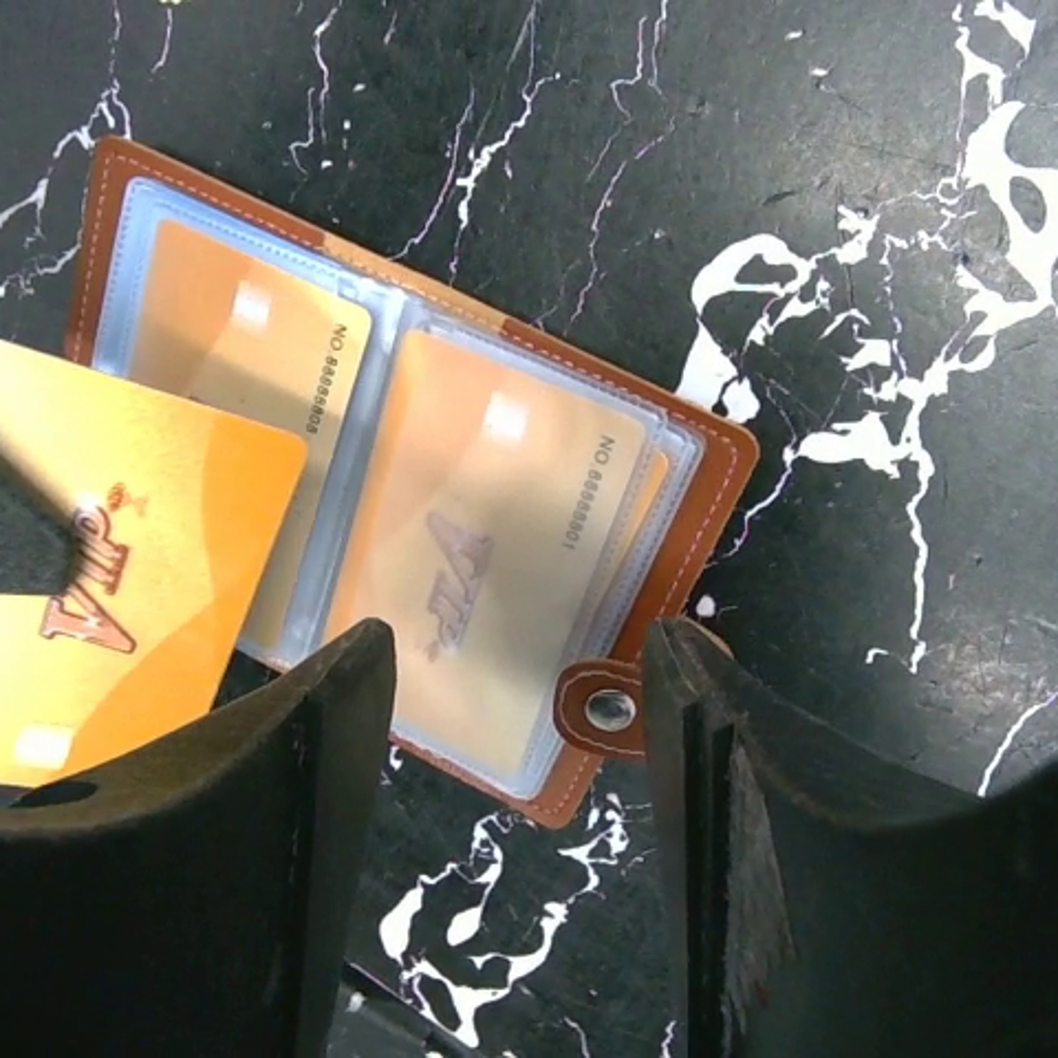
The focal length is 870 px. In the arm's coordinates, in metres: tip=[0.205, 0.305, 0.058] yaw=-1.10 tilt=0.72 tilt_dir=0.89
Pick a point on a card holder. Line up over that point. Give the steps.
Card holder: at (514, 501)
Where the gripper would land: (574, 584)
Error right in the image ≈ -0.013 m
Error up in the image ≈ 0.017 m
Image right, in the arm's axes = (cos(yaw), sin(yaw)) = (cos(-1.10), sin(-1.10)) = (0.454, -0.891)
Image up, in the arm's axes = (-sin(yaw), cos(yaw)) = (0.891, 0.454)
Move = error right × image right + error up × image up = -0.013 × (0.454, -0.891) + 0.017 × (0.891, 0.454) = (0.009, 0.019) m
Goal = tip + move = (0.205, 0.305) + (0.009, 0.019) = (0.214, 0.324) m
Distance to move = √(0.009² + 0.019²) = 0.021 m
Lined up before moving (within 0.02 m)? 0.021 ≥ 0.02, so no
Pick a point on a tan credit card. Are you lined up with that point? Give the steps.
Tan credit card: at (1, 688)
Where the gripper would land: (574, 584)
Error right in the image ≈ -0.087 m
Error up in the image ≈ -0.011 m
Image right, in the arm's axes = (cos(yaw), sin(yaw)) = (cos(-1.10), sin(-1.10)) = (0.454, -0.891)
Image up, in the arm's axes = (-sin(yaw), cos(yaw)) = (0.891, 0.454)
Move = error right × image right + error up × image up = -0.087 × (0.454, -0.891) + (-0.011) × (0.891, 0.454) = (-0.049, 0.073) m
Goal = tip + move = (0.205, 0.305) + (-0.049, 0.073) = (0.156, 0.378) m
Distance to move = √((-0.049)² + 0.073²) = 0.088 m
Lined up (within 0.02 m)? 0.088 ≥ 0.02, so no
